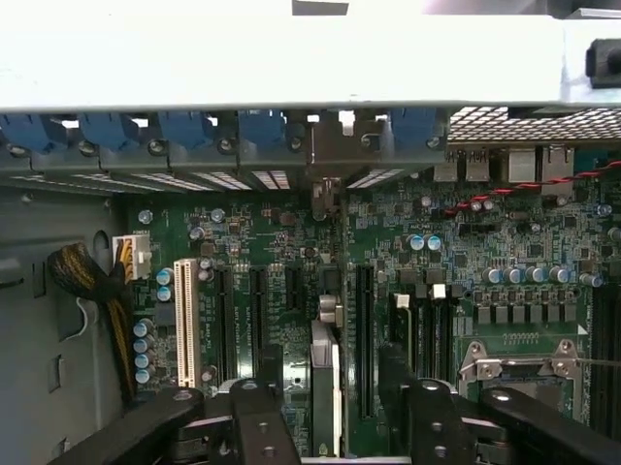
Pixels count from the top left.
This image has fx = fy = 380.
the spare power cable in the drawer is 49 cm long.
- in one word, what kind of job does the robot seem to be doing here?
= assembly
- Does the gap between the lens and pixel 232,79 exceed 200 millimetres? Answer yes or no.
= no
- Estimate how far from the lens pixel 528,174 is. [mm] Roughly is fine.
= 197
- What depth would a depth sensor at the camera report for pixel 557,87 (mm)? Roughly is fine.
= 73
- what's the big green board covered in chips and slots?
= a computer motherboard
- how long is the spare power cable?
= 49 cm
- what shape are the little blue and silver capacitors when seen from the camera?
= round
- Camera distance of the processor socket seen at 524,367 (mm)? Roughly is fine.
= 228
